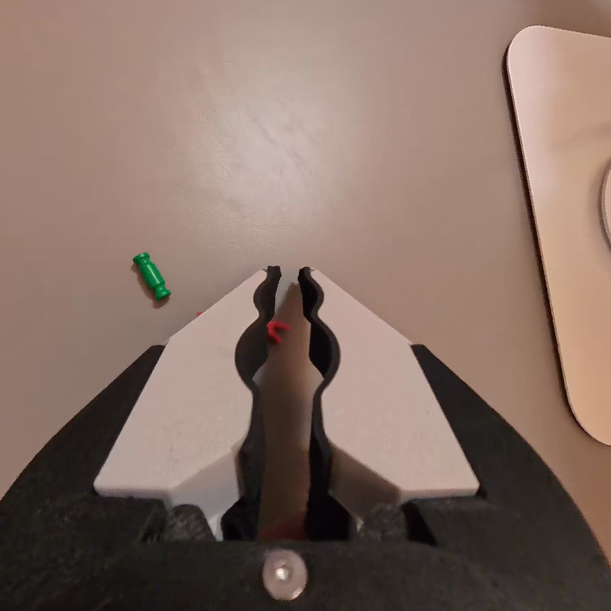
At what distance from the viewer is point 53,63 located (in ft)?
0.460

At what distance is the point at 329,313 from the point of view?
10.6 cm

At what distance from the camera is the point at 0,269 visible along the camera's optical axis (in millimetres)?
125

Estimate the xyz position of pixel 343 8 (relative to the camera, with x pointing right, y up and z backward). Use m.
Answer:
(0.017, 0.141, -0.185)

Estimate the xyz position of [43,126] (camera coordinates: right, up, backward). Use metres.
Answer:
(-0.095, 0.065, -0.136)

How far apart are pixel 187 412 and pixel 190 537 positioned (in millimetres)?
25

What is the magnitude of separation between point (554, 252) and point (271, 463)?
0.173 m

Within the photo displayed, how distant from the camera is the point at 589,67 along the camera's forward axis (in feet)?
0.752

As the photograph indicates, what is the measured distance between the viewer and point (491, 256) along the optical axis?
0.631 feet

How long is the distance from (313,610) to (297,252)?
0.129 meters

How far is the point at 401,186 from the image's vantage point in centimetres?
18.2

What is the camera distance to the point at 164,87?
0.153 meters

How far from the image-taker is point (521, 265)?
0.648 ft

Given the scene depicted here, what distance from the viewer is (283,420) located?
0.488 ft

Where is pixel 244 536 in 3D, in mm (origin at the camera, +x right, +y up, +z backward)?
(-22, -84, -138)

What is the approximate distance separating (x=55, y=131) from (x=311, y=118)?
0.334 feet
